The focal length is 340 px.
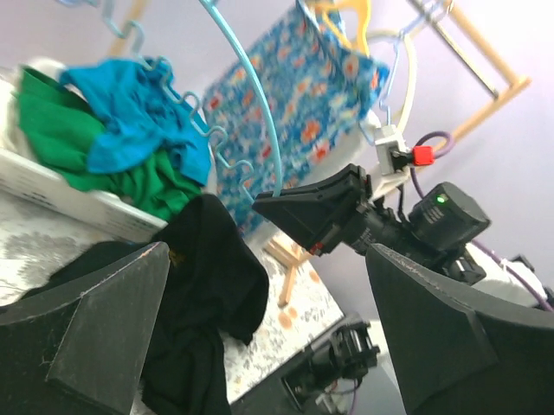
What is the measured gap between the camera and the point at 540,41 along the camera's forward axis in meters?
0.667

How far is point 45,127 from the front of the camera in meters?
0.431

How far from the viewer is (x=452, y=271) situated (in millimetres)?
397

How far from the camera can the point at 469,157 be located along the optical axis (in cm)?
75.3

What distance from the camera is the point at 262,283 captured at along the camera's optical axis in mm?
487

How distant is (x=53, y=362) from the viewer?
7.2 cm

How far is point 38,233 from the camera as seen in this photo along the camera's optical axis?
0.478m

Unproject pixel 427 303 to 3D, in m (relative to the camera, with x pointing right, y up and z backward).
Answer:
(0.043, -0.026, -0.093)

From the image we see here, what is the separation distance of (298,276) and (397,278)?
30.04 inches

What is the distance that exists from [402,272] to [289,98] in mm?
527

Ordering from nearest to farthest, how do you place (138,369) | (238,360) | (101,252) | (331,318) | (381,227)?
(138,369), (381,227), (101,252), (238,360), (331,318)

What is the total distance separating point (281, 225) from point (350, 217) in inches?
3.18

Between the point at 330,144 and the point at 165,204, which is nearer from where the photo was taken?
the point at 330,144

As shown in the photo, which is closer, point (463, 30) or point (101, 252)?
point (101, 252)

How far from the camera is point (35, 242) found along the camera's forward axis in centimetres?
46.5

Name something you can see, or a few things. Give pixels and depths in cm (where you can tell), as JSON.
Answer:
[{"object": "t-shirt", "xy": [208, 285], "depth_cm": 44.3}, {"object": "hanger", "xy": [267, 112]}]

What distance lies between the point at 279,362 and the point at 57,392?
615mm

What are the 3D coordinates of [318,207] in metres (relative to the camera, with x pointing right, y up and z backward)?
(0.053, 0.003, -0.376)
